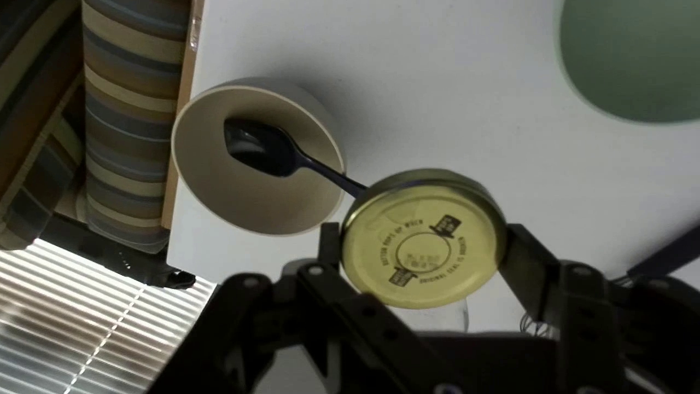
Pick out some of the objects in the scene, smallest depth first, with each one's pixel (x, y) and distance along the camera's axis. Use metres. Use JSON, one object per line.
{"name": "black spoon", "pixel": [267, 149], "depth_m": 0.359}
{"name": "beige bowl", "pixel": [248, 198], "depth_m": 0.391}
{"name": "striped cushion", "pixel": [134, 49], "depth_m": 0.425}
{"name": "striped cushion", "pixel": [42, 110], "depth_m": 0.474}
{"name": "white window blind", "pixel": [69, 323], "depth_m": 0.832}

